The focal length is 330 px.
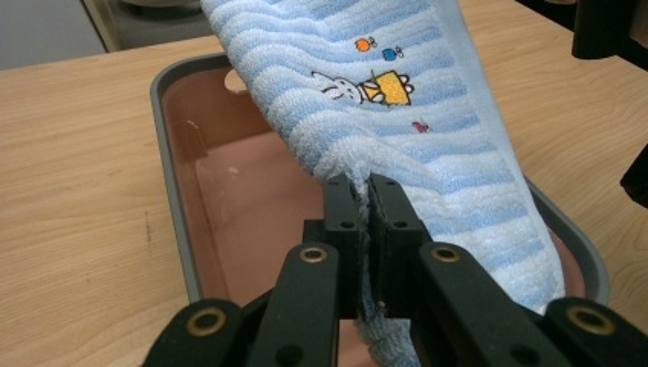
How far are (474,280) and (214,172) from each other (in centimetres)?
26.5

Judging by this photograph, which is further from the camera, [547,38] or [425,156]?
[547,38]

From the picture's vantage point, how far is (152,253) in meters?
0.247

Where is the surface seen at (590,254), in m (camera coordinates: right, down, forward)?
(0.136, 0.037, 0.167)

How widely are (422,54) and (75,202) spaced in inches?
11.27

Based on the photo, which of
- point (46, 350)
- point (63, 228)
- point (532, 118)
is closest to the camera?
point (46, 350)

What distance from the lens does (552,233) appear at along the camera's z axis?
182 mm

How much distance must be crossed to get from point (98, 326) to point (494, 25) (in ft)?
2.034

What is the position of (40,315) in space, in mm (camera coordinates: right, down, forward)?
(-185, 87, 215)

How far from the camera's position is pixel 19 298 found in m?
0.221

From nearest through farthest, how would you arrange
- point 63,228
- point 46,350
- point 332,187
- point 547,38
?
1. point 332,187
2. point 46,350
3. point 63,228
4. point 547,38

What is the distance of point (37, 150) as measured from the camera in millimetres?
302

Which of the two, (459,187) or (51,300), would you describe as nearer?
(459,187)

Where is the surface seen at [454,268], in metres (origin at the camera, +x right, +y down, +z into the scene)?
(0.026, 0.017, 0.065)

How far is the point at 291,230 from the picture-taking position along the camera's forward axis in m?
0.262

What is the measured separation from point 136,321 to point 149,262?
4.2 cm

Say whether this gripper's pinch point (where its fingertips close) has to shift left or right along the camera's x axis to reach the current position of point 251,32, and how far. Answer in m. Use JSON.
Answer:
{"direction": "left", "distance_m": 0.046}

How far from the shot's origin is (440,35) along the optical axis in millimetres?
180

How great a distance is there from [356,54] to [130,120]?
0.263 meters

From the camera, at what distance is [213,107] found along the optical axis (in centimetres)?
28.5

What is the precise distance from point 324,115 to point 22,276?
0.252 m

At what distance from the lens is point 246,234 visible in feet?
0.843

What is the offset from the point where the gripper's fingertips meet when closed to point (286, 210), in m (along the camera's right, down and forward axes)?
(-0.041, 0.016, 0.162)

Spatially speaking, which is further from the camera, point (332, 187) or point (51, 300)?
point (51, 300)

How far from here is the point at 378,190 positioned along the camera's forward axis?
0.097 metres

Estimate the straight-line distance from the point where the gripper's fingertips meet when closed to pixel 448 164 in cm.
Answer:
7.3

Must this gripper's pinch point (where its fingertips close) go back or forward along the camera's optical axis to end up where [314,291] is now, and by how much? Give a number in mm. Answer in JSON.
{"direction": "back", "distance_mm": 53}
